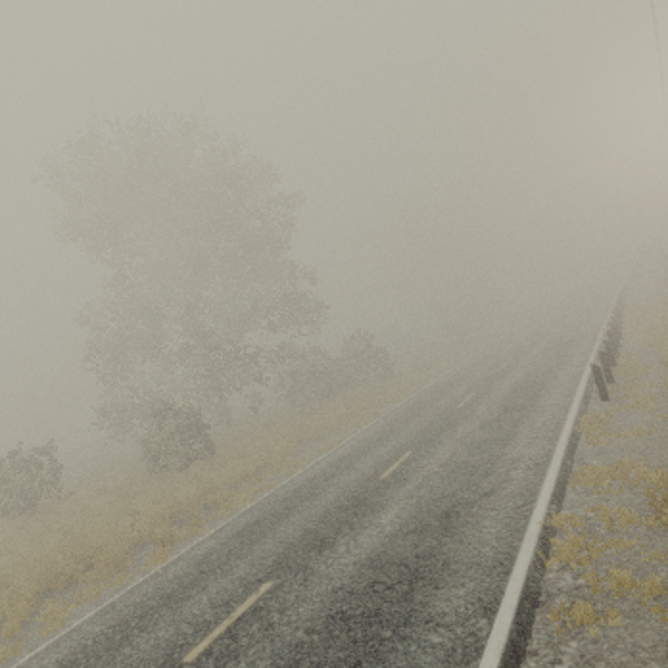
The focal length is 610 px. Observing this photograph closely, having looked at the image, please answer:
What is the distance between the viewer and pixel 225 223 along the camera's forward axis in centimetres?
3133

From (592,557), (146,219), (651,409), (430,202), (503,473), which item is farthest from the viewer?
(430,202)

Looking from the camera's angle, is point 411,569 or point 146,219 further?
point 146,219

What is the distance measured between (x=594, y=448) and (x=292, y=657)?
28.0 feet

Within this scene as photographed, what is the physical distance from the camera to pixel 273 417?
34943 millimetres

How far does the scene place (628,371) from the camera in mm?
19160

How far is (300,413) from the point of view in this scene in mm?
31021

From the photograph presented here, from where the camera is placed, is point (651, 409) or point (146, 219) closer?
point (651, 409)

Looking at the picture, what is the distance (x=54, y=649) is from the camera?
29.2ft

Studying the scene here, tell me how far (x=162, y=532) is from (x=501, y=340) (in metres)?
33.0

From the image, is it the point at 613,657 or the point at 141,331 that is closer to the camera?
the point at 613,657

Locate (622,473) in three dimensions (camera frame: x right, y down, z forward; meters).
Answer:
(4.77, 2.39, 11.13)

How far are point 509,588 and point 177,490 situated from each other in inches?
573

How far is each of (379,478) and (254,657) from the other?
7.31 metres

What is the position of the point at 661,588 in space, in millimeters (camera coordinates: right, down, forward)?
(3436, 2748, 7044)

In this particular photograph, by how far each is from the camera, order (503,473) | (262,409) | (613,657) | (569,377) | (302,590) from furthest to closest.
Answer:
1. (262,409)
2. (569,377)
3. (503,473)
4. (302,590)
5. (613,657)

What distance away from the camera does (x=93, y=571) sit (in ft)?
44.7

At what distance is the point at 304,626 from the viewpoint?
24.8ft

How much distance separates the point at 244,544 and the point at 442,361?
1180 inches

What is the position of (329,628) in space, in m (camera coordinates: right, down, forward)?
(-0.09, 3.61, 7.39)

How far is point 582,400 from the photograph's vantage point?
691 inches
